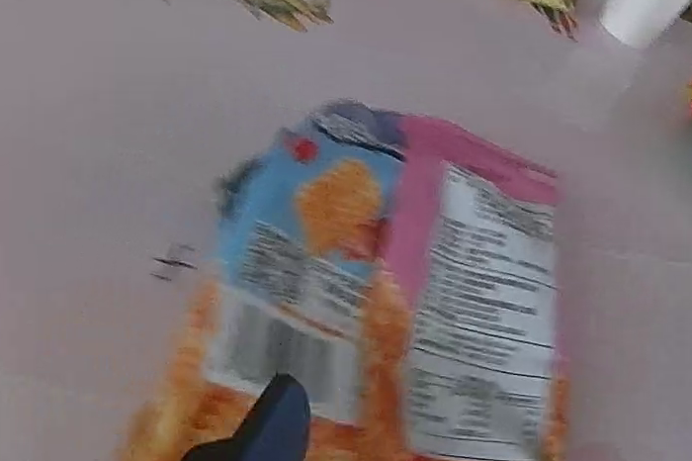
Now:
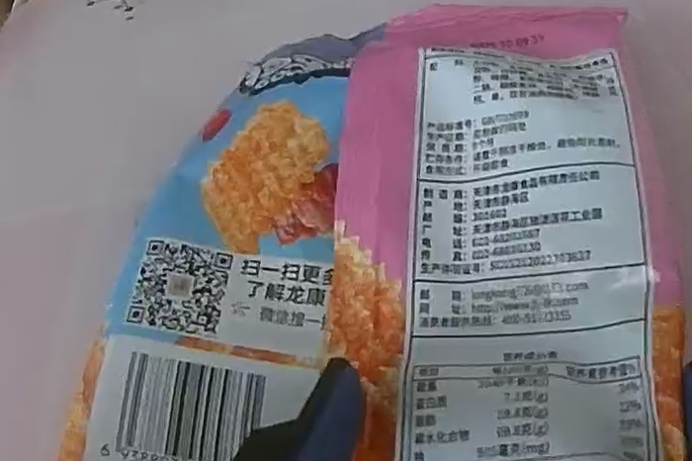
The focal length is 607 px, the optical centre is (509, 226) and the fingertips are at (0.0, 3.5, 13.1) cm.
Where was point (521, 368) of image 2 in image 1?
[476, 388]
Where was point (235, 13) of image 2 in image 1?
[257, 39]
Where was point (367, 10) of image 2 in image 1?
[360, 86]
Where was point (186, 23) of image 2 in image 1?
[216, 31]
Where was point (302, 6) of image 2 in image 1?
[310, 53]
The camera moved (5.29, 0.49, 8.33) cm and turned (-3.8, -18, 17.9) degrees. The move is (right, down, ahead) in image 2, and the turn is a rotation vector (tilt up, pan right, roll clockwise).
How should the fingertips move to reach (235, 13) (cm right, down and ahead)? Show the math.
In image 1: (257, 39)
Lens distortion: large, but it mostly cancels out here
Corrected for the turn = (257, 39) rotated by (3.8, 18, -17.9) degrees = (409, 66)
Shift in x = 409 − 235 = 174 px
Pixels from centre = 409 − 509 = -100 px
Depth = (focal length × move right − pixels from centre × move ahead) / shift = (607 × 5.29 − (-100) × 8.33) / 174 = (3211.03 − (-833)) / 174 = 4044.03 / 174 = 23.2 cm
Right of the camera ≈ -11.9 cm
Down from the camera ≈ -9.2 cm
From the fingertips = (right, down, depth) − fingertips = (-11.9, -9.2, 23.2) − (0.0, 3.5, 13.1) = (-11.9, -12.7, 10.1) cm
Would the fingertips close on that exact spot? no
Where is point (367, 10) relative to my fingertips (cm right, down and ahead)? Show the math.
In image 1: (360, 86)
Lens distortion: large, but it mostly cancels out here
Corrected for the turn = (360, 86) rotated by (3.8, 18, -17.9) degrees = (509, 72)
Shift in x = 509 − 367 = 142 px
Pixels from centre = 509 − 509 = 0 px
Depth = (focal length × move right − pixels from centre × move ahead) / shift = (607 × 5.29 − 0 × 8.33) / 142 = (3211.03 − 0) / 142 = 3211.03 / 142 = 22.6 cm
Right of the camera ≈ -5.7 cm
Down from the camera ≈ -8.6 cm
From the fingertips = (right, down, depth) − fingertips = (-5.7, -8.6, 22.6) − (0.0, 3.5, 13.1) = (-5.7, -12.1, 9.5) cm
Would the fingertips close on that exact spot? no
